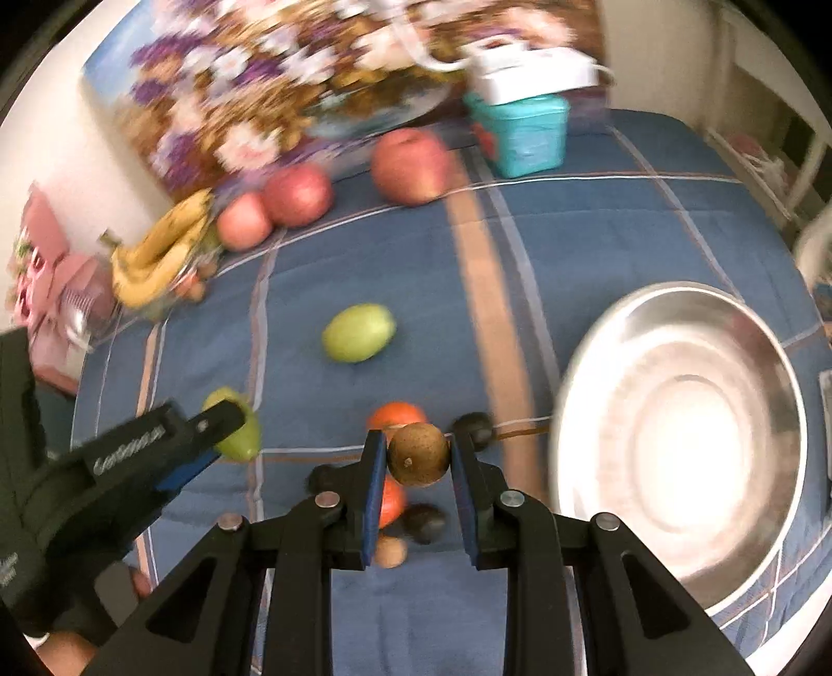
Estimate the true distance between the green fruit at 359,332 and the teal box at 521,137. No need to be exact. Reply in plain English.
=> Measured point to point, the green fruit at 359,332 and the teal box at 521,137 are 23 cm apart.
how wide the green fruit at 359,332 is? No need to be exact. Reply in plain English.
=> For the green fruit at 359,332, the width is 5 cm.
